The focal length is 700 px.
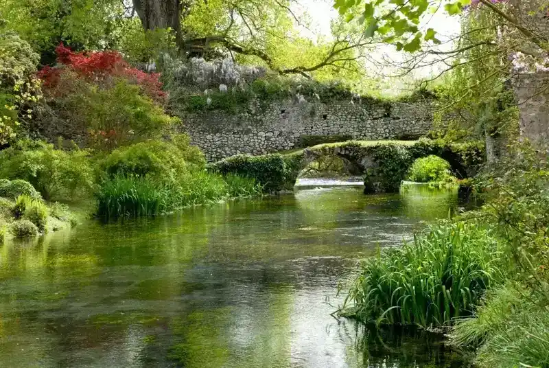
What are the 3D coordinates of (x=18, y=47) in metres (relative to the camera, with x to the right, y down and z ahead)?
(-7.52, -4.03, 20.47)

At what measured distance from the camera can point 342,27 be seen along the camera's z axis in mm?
33125

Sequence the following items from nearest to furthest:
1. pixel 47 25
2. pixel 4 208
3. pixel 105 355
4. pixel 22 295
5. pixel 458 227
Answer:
pixel 105 355 → pixel 458 227 → pixel 22 295 → pixel 4 208 → pixel 47 25

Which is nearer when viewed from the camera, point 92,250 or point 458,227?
point 458,227

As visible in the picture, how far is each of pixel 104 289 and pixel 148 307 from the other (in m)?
1.46

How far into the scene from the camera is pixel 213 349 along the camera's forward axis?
700 centimetres

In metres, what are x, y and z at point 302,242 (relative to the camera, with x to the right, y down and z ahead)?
(0.59, 1.21, 14.34)

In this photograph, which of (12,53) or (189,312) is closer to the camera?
(189,312)

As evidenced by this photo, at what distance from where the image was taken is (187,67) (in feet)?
103

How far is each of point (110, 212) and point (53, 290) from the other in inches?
390

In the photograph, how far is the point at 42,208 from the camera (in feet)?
53.7

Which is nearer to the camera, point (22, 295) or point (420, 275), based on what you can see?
point (420, 275)

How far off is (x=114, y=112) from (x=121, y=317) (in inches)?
575

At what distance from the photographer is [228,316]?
8305 millimetres

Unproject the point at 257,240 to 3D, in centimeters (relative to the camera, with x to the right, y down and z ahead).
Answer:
(-37, 120, 1477)

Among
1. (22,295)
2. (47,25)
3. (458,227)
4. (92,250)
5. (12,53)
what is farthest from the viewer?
(47,25)

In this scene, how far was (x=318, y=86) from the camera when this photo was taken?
3281cm

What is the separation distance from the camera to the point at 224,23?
33688 millimetres

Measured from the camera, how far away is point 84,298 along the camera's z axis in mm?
9398

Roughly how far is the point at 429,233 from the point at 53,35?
26.9 metres

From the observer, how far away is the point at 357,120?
32.9 m

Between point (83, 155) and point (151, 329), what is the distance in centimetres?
1244

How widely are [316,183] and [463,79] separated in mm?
21561
